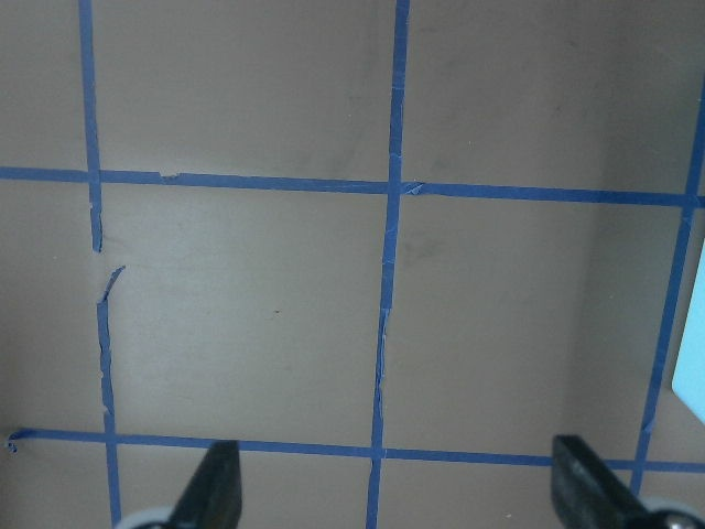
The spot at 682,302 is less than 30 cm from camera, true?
No.

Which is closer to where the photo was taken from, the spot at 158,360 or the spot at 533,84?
The spot at 533,84.

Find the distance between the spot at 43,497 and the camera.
49.0 cm.

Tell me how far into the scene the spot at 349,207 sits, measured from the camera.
42.0 cm.

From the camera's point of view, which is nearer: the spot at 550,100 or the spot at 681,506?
The spot at 550,100.

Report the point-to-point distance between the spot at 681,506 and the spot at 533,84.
41.1 cm.

